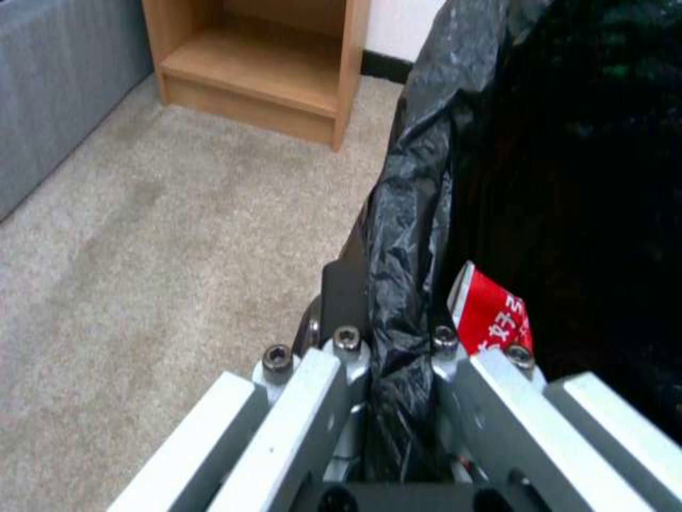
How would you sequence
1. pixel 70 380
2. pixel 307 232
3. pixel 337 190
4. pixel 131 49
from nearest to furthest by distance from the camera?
pixel 70 380
pixel 307 232
pixel 337 190
pixel 131 49

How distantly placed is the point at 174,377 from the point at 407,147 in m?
0.391

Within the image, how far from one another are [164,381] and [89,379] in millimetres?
84

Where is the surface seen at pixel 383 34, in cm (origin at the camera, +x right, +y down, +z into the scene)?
(11.0, -42.4, 88.0)

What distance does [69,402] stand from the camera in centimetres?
38.3

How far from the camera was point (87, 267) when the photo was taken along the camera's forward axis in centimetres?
48.5

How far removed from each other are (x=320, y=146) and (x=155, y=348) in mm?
425

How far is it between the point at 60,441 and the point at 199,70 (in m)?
0.545

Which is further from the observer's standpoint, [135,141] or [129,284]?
[135,141]

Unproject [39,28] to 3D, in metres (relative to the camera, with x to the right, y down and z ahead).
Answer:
(-0.453, -0.258, 0.518)

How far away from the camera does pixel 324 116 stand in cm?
68.4

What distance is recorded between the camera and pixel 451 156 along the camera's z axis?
12.6 cm

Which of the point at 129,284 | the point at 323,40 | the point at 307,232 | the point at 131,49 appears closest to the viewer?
the point at 129,284

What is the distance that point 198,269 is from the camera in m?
0.507

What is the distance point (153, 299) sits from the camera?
469 mm

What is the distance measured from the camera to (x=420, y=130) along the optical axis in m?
0.125

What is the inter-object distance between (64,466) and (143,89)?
0.616 m

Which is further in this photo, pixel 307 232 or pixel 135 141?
pixel 135 141

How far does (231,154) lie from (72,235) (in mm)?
273

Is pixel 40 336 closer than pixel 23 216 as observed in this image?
Yes

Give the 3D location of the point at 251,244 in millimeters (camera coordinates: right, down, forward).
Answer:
(-139, -14, 545)

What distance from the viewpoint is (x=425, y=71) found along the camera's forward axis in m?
0.134

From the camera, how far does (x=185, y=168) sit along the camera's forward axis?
628 millimetres
